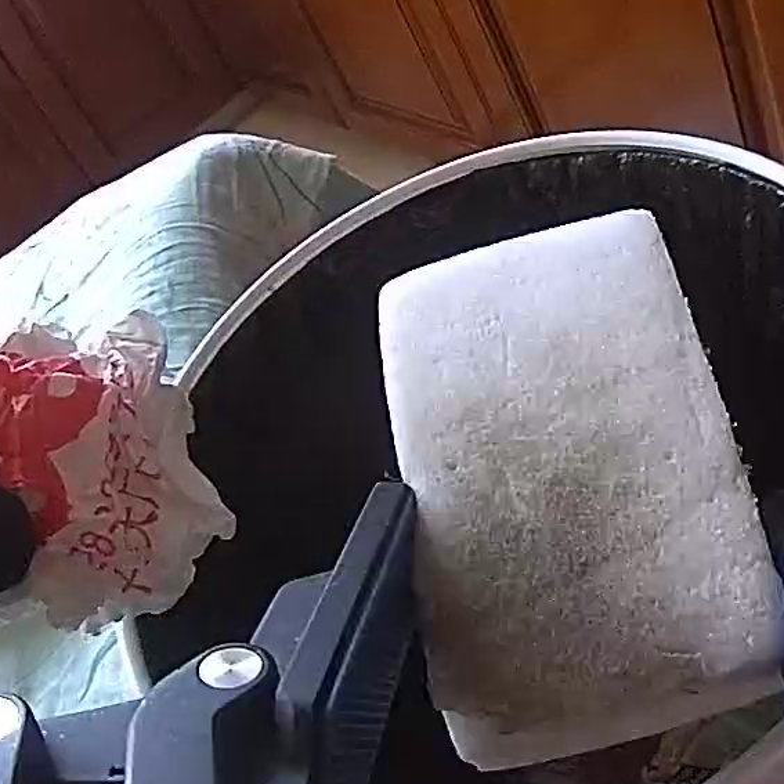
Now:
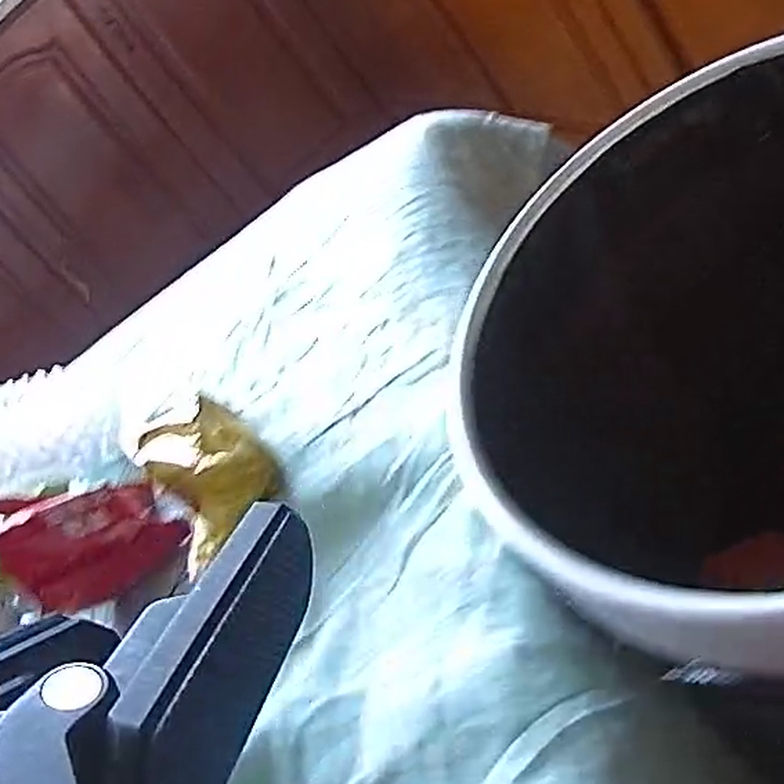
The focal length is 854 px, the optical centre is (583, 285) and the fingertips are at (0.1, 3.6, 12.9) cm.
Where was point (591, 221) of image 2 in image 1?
[298, 328]
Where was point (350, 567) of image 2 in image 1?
[52, 661]
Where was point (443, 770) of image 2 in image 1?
out of view
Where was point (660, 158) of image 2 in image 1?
[386, 255]
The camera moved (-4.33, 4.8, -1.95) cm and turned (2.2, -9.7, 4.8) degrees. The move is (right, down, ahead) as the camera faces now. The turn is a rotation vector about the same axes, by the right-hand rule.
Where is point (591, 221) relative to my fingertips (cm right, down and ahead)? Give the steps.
In image 1: (298, 328)
Lens distortion: small
Without the rotation = (298, 328) rotated by (-2.2, 9.7, -4.8) degrees = (456, 376)
Parallax in y = 376 − 221 = 155 px
Pixels from centre = 376 − 285 = 91 px
Depth = (focal length × move down − pixels from centre × move ahead) ÷ parallax = (854 × 4.8 − 91 × (-1.95)) ÷ 155 = (4099.2 − (-177.45)) ÷ 155 = 4276.65 ÷ 155 = 27.6 cm
Right of the camera = (x − centre x) × depth ÷ focal length = (591 − 583) × 27.6 ÷ 854 = 0.3 cm
Down from the camera = (y − centre y) × depth ÷ focal length = (221 − 285) × 27.6 ÷ 854 = -2.1 cm
From the fingertips = (right, down, depth) − fingertips = (0.3, -2.1, 27.6) − (0.1, 3.6, 12.9) = (0.2, -5.7, 14.7) cm
If I closed now, would that point be between the fingertips? no
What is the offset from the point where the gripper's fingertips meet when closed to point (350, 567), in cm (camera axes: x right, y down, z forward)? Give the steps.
In image 1: (52, 661)
Lens distortion: too large to triangulate
Depth by eye ≈ 23.9 cm
Right of the camera ≈ -7.0 cm
Down from the camera ≈ 8.4 cm
From the fingertips = (right, down, depth) − fingertips = (-7.0, 8.4, 23.9) − (0.1, 3.6, 12.9) = (-7.1, 4.8, 11.0) cm
If I closed now, would that point be between the fingertips? no
